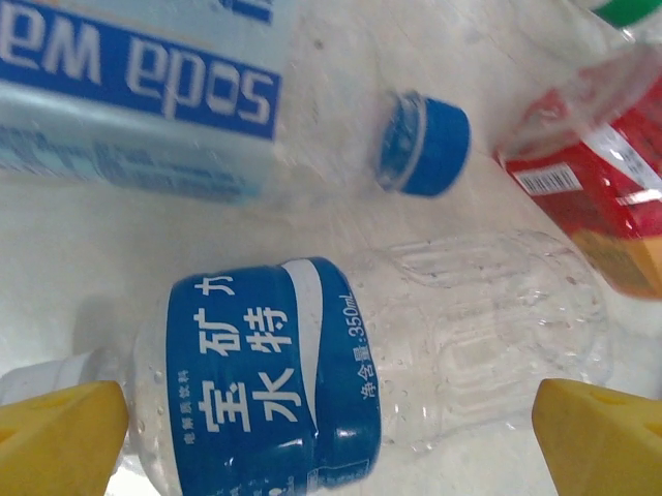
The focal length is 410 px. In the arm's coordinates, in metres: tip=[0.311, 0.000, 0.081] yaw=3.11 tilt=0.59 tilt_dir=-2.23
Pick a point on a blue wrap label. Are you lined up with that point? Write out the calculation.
Blue wrap label: at (274, 377)
Where the gripper would land: (328, 402)
Offset right in the picture ~ -0.013 m
Offset up in the picture ~ 0.009 m
Picture right, in the arm's axes = (cos(yaw), sin(yaw)) = (cos(3.11), sin(3.11)) = (-1.000, 0.032)
Picture up, in the arm's axes = (-sin(yaw), cos(yaw)) = (-0.032, -1.000)
Move = offset right * picture right + offset up * picture up = -0.013 * (-1.000, 0.032) + 0.009 * (-0.032, -1.000) = (0.013, -0.009) m
New position = tip + move = (0.311, 0.000) + (0.013, -0.009) = (0.324, -0.009) m
Distance to move = sqrt(0.013**2 + (-0.009)**2) = 0.016 m
Lined up (within 0.02 m)? 0.016 < 0.02, so yes
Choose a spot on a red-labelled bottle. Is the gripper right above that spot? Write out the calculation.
Red-labelled bottle: at (600, 197)
Where the gripper would land: (328, 402)
Offset right in the picture ~ 0.114 m
Offset up in the picture ~ 0.054 m
Picture right, in the arm's axes = (cos(yaw), sin(yaw)) = (cos(3.11), sin(3.11)) = (-1.000, 0.032)
Picture up, in the arm's axes = (-sin(yaw), cos(yaw)) = (-0.032, -1.000)
Move = offset right * picture right + offset up * picture up = 0.114 * (-1.000, 0.032) + 0.054 * (-0.032, -1.000) = (-0.116, -0.050) m
New position = tip + move = (0.311, 0.000) + (-0.116, -0.050) = (0.195, -0.050) m
Distance to move = sqrt((-0.116)**2 + (-0.050)**2) = 0.126 m
Lined up (within 0.02 m)? 0.126 >= 0.02, so no
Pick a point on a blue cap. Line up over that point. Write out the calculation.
Blue cap: at (443, 149)
Where the gripper would land: (328, 402)
Offset right in the picture ~ 0.046 m
Offset up in the picture ~ 0.066 m
Picture right, in the arm's axes = (cos(yaw), sin(yaw)) = (cos(3.11), sin(3.11)) = (-1.000, 0.032)
Picture up, in the arm's axes = (-sin(yaw), cos(yaw)) = (-0.032, -1.000)
Move = offset right * picture right + offset up * picture up = 0.046 * (-1.000, 0.032) + 0.066 * (-0.032, -1.000) = (-0.048, -0.065) m
New position = tip + move = (0.311, 0.000) + (-0.048, -0.065) = (0.263, -0.065) m
Distance to move = sqrt((-0.048)**2 + (-0.065)**2) = 0.081 m
Lined up already (within 0.02 m)? 0.081 >= 0.02, so no
